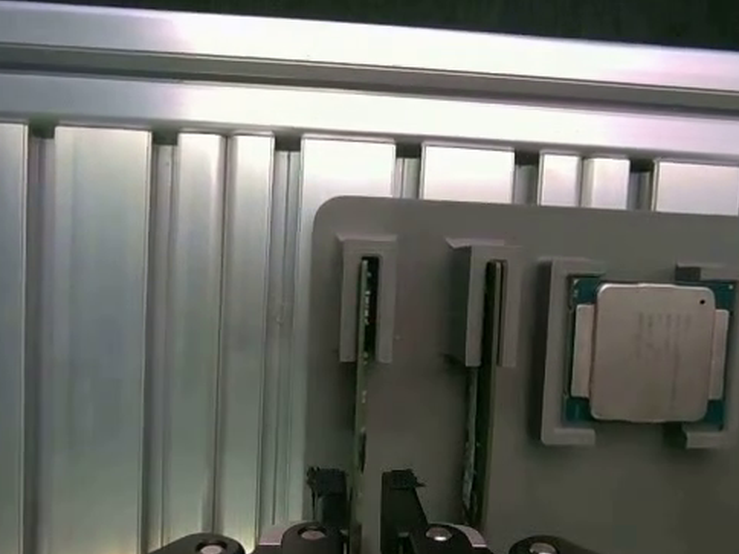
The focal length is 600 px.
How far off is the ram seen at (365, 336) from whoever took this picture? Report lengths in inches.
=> approx. 6.9 inches
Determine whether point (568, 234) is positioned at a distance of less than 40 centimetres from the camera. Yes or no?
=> yes
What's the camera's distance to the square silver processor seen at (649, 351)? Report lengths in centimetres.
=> approx. 18.7 centimetres
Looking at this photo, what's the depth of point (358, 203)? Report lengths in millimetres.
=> approx. 195 millimetres
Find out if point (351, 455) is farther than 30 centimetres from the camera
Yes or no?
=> no
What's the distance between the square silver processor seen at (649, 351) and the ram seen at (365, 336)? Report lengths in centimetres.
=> approx. 8.8 centimetres
